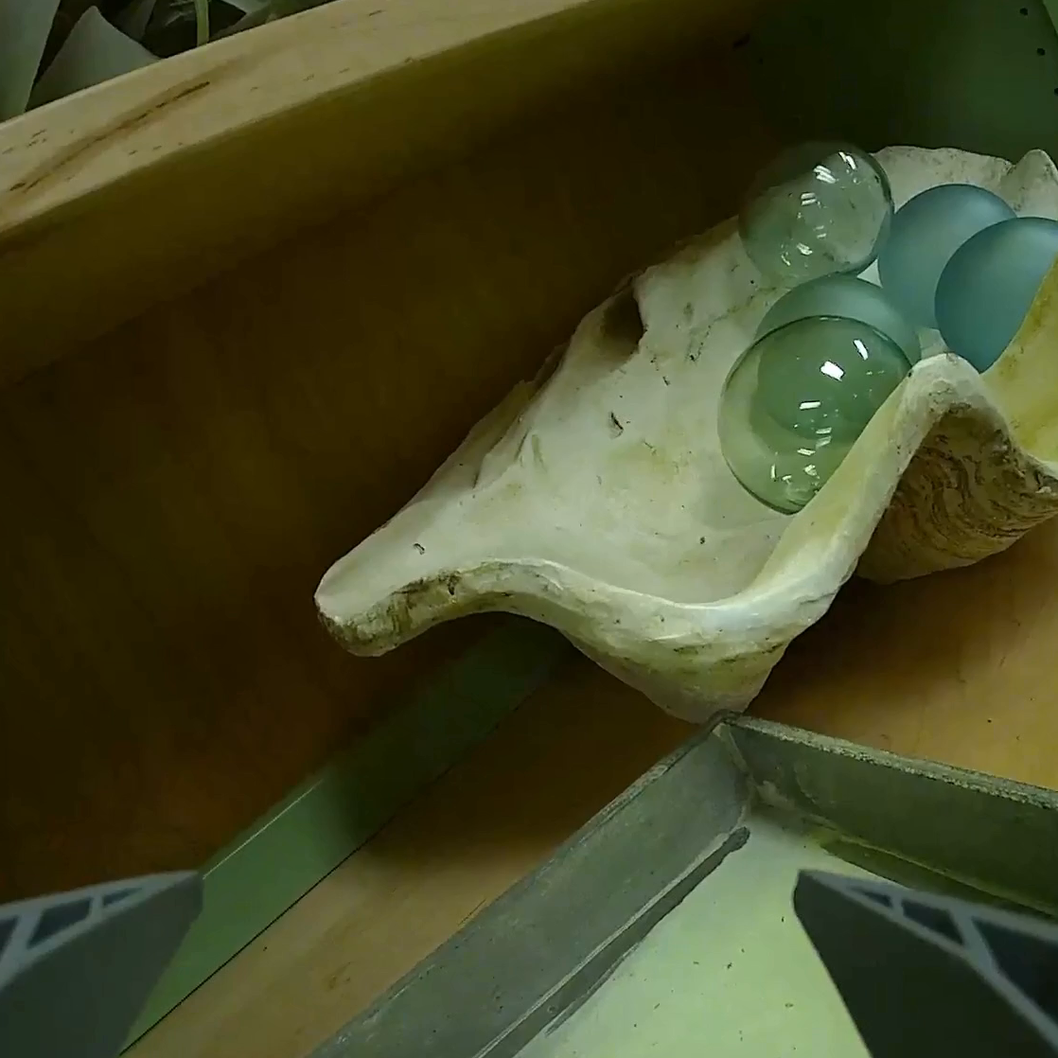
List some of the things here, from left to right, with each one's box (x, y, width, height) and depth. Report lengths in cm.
- glass ball: [718, 275, 194, 239]; 45.8 cm
- glass ball: [741, 142, 150, 143]; 55.8 cm
- glass ball: [878, 183, 136, 148]; 55.0 cm

